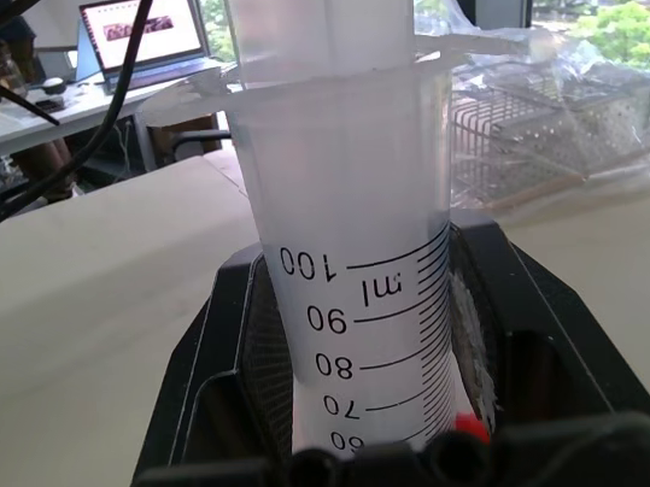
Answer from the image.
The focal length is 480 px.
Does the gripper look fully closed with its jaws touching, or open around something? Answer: It is open around the syringe, with its jaws held apart.
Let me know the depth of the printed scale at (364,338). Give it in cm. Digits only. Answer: 7.8
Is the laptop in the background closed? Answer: No, the laptop is open with its screen lit.
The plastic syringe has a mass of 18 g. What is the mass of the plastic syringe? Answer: 18 g
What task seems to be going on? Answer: Handling a large plastic syringe
